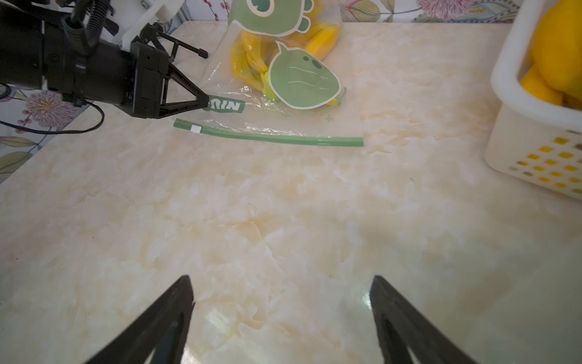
What's the left-right and up-down distance between where the gripper is pointing and the white basket at pixel 509,79? (Unit: millimetres)
Answer: right by 165 millimeters, up by 79 millimeters
Relative to the gripper, how far over to the left or right is the green zip strip at pixel 267,136? (Unit: millimetres)
Answer: left by 29 millimeters
In gripper-forward terms, how far away is the white basket at pixel 509,79 from the tips? (Unit: millimetres)
Answer: approximately 101 millimeters
